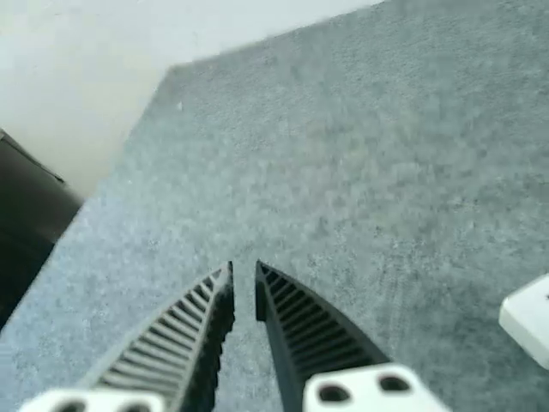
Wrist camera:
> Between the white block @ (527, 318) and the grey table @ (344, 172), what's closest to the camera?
Going with the white block.
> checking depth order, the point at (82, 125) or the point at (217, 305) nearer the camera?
Closer: the point at (217, 305)
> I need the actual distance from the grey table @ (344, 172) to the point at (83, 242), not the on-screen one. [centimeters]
29.1 cm
